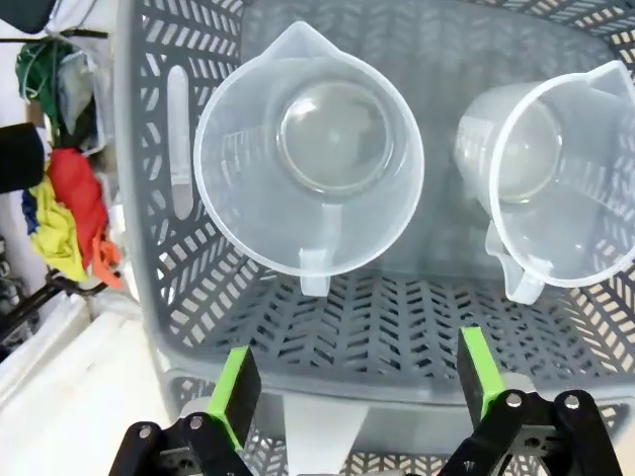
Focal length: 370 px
Q: Give an estimate of the distance between the point at [587, 156] and the point at [90, 156]. I need it in inches. Just the number.
A: 57.0
Q: Is the point at [246, 315] nearer the camera than the point at [123, 49], or is it the reverse?
A: point at [123, 49]
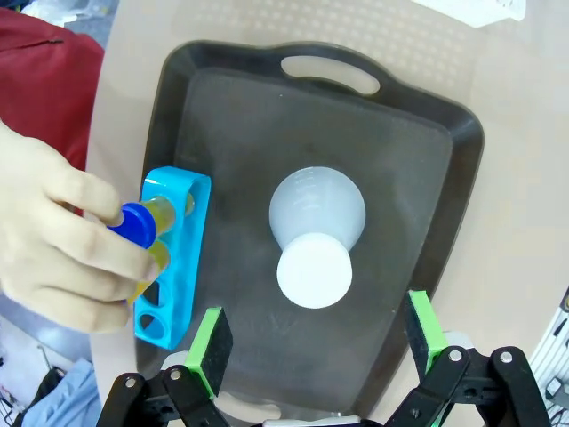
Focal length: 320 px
Q: Give an estimate of the distance between the point at [170, 328] and the point at [68, 303]. I need it in inches. Just the number.
A: 6.5
Q: Is the point at [106, 277] nearer the camera than the point at [170, 328], or is it the reverse?
A: point at [106, 277]
